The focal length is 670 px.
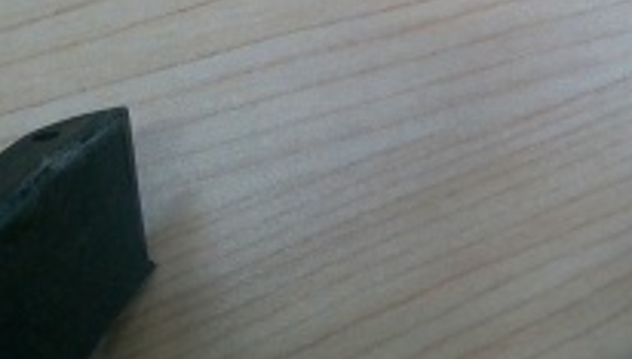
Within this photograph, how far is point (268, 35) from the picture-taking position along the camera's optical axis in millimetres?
115

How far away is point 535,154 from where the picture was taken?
10.3cm

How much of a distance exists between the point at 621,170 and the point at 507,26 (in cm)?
3.1

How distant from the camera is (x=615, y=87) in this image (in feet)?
0.34

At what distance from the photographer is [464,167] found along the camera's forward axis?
10.3 cm

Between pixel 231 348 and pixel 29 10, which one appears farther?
pixel 29 10

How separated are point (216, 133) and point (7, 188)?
0.04 metres

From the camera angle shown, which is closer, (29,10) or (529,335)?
(529,335)

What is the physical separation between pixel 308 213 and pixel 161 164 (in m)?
0.03

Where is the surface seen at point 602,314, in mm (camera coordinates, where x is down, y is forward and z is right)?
(20, 94, 42)

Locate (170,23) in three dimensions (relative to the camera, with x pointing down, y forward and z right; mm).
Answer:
(-28, 118, -25)

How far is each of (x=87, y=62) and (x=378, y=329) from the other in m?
0.07

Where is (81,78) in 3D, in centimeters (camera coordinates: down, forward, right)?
(-1.7, 11.6, -3.9)

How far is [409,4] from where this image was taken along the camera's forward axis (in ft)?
0.38

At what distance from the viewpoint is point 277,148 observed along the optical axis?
0.355 ft

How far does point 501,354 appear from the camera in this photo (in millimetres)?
94

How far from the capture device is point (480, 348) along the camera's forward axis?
0.09 metres

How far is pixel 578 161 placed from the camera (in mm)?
102

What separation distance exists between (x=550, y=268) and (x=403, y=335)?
0.02 metres

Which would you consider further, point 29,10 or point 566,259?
point 29,10

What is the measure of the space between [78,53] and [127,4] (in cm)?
1.2
